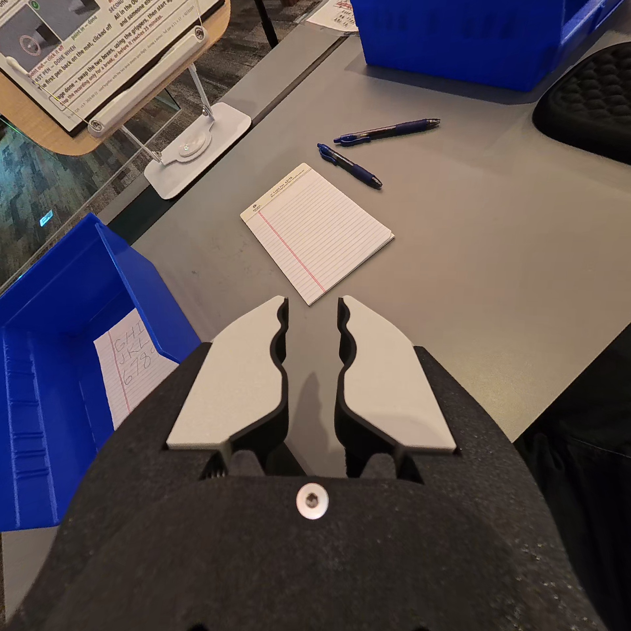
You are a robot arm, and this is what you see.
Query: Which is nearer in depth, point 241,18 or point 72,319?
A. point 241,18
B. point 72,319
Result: B
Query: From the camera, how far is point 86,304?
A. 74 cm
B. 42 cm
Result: B
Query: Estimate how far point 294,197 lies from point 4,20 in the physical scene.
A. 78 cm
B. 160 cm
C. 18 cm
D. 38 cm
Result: D
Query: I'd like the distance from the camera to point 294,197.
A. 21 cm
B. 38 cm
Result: B
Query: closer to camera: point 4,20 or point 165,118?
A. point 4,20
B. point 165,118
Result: A
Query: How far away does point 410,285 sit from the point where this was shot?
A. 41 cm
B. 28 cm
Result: B
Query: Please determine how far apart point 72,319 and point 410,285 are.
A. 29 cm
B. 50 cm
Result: B
